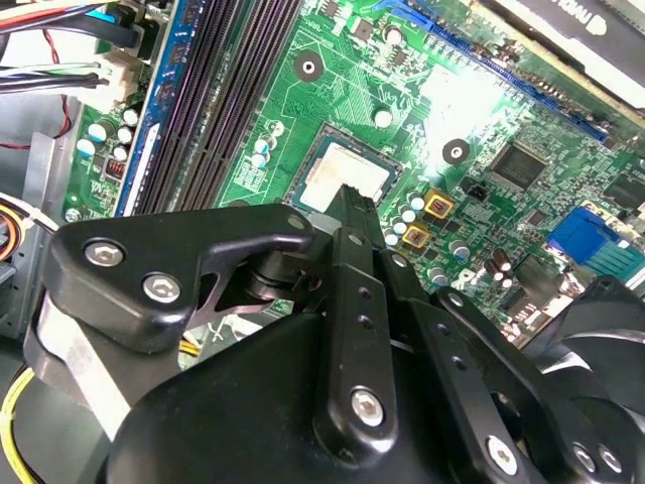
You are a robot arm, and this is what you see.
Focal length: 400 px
### What's the depth to the point at column 387, row 412? Answer in a sentence.
Along the camera's viewing axis, the point at column 387, row 412 is 65 mm out.

### What's the depth to the point at column 165, row 283? Answer in a sentence.
Along the camera's viewing axis, the point at column 165, row 283 is 73 mm out.

### What's the depth to the point at column 299, row 261? Answer in a sentence.
Along the camera's viewing axis, the point at column 299, row 261 is 109 mm out.

### What's the depth to the point at column 483, row 256? Answer in a sentence.
Along the camera's viewing axis, the point at column 483, row 256 is 208 mm out.

### What's the depth to the point at column 574, row 68? Answer in a sentence.
Along the camera's viewing axis, the point at column 574, row 68 is 101 mm out.

### What's the depth to the point at column 420, row 297? Answer in a sentence.
Along the camera's viewing axis, the point at column 420, row 297 is 113 mm out.

